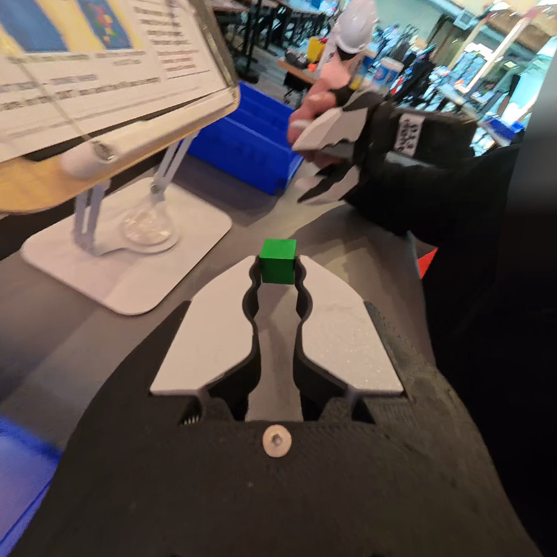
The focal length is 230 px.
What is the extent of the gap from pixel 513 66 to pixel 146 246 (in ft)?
25.358

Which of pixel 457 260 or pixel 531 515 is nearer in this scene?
pixel 531 515

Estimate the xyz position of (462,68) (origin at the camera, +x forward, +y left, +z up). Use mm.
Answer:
(4990, -3931, 4476)

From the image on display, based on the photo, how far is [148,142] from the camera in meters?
0.171

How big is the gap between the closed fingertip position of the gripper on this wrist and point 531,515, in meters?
0.389

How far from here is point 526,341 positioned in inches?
10.80

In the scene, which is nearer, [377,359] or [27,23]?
[377,359]

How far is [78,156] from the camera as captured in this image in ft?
0.463

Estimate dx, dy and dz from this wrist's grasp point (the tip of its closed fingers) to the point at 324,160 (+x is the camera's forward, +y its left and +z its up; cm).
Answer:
(15.6, -5.8, 14.0)

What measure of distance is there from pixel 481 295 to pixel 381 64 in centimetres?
171.8

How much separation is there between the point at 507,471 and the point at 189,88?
541 millimetres

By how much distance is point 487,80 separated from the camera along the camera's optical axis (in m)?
4.773

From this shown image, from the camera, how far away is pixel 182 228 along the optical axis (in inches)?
14.11

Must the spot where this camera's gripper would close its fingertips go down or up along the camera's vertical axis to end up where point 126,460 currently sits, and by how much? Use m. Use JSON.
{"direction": "down", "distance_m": 0.046}

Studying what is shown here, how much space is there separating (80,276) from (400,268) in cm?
53.2

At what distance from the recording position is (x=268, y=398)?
262mm

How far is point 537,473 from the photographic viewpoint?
24.3 cm

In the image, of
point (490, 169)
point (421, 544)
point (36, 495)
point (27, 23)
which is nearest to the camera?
point (421, 544)

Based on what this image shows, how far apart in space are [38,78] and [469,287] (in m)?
0.506

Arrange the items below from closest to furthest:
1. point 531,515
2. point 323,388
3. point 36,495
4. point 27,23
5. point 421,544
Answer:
point 421,544, point 323,388, point 27,23, point 36,495, point 531,515

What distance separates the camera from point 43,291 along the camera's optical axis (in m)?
0.250

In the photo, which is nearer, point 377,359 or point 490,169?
point 377,359

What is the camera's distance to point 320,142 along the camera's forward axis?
0.682 ft

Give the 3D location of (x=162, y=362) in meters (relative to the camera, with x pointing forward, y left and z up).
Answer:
(0.069, 0.034, -0.025)

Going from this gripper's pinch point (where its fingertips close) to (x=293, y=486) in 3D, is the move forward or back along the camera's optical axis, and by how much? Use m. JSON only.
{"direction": "back", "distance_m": 0.100}

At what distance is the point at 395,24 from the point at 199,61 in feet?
24.154

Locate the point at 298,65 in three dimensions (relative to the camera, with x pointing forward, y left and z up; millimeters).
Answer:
(1430, -123, 1304)
